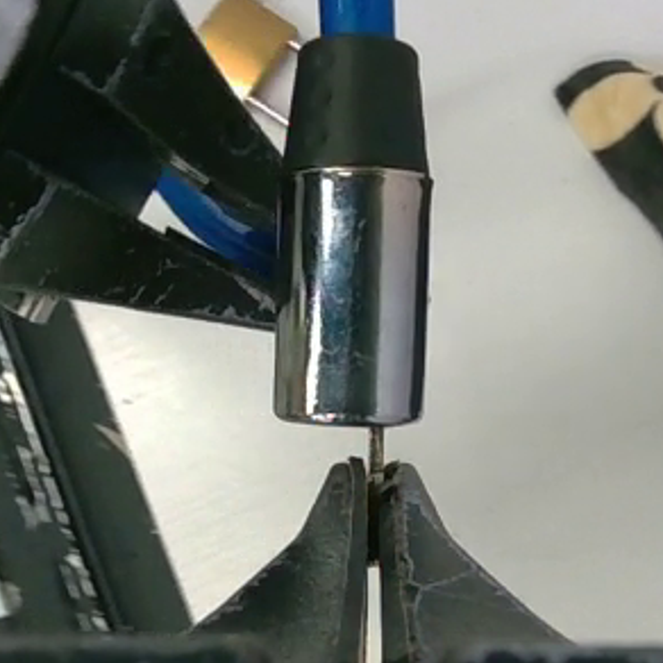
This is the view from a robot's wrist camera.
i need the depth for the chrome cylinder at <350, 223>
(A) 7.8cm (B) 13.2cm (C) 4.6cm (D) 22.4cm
B

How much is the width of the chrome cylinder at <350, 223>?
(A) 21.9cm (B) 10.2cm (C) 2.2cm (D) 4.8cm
C

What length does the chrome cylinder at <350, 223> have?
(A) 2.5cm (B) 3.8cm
B

